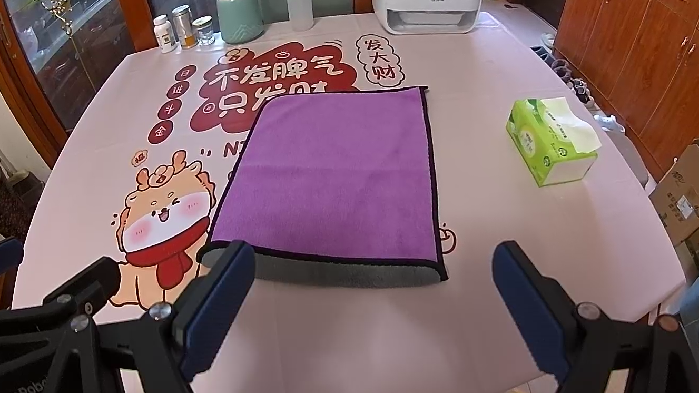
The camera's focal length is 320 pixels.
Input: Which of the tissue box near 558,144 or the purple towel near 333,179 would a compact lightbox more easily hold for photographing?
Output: The tissue box
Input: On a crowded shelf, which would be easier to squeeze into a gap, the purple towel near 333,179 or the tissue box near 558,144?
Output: The tissue box
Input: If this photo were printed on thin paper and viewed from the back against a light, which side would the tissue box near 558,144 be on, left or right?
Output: Left
